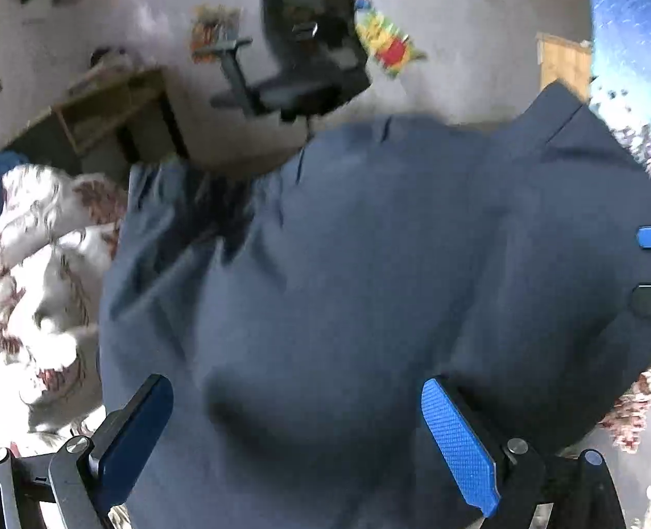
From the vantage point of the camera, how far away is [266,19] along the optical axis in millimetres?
642

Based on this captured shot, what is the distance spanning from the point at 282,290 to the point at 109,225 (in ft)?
1.40

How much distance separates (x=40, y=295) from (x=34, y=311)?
24mm

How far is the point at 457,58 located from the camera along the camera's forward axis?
5.023ft

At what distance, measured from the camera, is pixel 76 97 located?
0.52m

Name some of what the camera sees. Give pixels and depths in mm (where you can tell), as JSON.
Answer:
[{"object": "wooden desk", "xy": [111, 111], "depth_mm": 785}, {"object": "large dark navy garment", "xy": [344, 302], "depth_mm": 120}, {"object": "floral bedspread", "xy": [8, 302]}, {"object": "black office chair", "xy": [313, 33], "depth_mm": 729}, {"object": "blue patterned sheet", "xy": [638, 44]}]

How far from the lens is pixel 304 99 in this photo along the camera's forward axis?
2.772ft

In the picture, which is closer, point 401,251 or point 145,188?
point 401,251

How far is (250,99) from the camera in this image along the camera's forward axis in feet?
2.75

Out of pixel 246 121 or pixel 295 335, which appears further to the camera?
pixel 246 121

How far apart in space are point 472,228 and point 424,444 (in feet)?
0.29

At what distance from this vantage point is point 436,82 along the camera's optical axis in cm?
162.8

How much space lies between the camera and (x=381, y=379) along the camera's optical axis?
0.10m

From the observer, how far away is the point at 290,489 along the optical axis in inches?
3.48

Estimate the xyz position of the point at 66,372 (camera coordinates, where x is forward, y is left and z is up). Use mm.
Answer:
(185, 213, -87)

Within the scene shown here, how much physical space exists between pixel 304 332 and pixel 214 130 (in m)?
1.78

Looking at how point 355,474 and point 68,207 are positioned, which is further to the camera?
point 68,207

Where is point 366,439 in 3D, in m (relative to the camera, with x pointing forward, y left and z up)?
(0.096, -0.015, -0.059)
